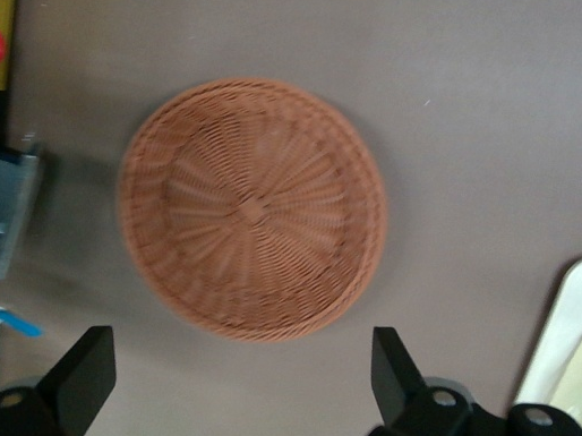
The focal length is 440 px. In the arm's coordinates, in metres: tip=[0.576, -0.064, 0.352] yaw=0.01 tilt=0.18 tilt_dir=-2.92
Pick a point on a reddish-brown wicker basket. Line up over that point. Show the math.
Reddish-brown wicker basket: at (250, 207)
Going straight down, the gripper lands at: (320, 178)
Error right in the image: about -0.080 m
Error up in the image: about -0.034 m
Image right, in the arm's axes = (cos(yaw), sin(yaw)) = (cos(0.01), sin(0.01)) = (1.000, 0.010)
Image up, in the arm's axes = (-sin(yaw), cos(yaw)) = (-0.010, 1.000)
Move = error right * image right + error up * image up = -0.080 * (1.000, 0.010) + (-0.034) * (-0.010, 1.000) = (-0.080, -0.035) m
New position = tip + move = (0.576, -0.064) + (-0.080, -0.035) = (0.496, -0.099) m
Length of the move = sqrt((-0.080)^2 + (-0.035)^2) = 0.087 m
Already lined up (within 0.02 m)? 0.087 >= 0.02, so no
